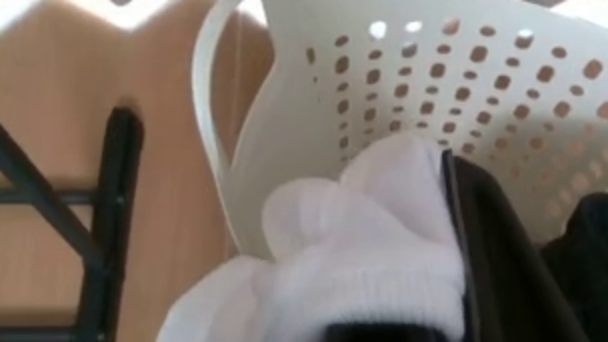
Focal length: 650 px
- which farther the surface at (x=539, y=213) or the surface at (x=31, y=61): the surface at (x=31, y=61)
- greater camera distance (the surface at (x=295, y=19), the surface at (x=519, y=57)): the surface at (x=519, y=57)
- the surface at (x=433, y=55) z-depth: 63.6 cm
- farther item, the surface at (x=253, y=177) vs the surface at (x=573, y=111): the surface at (x=573, y=111)
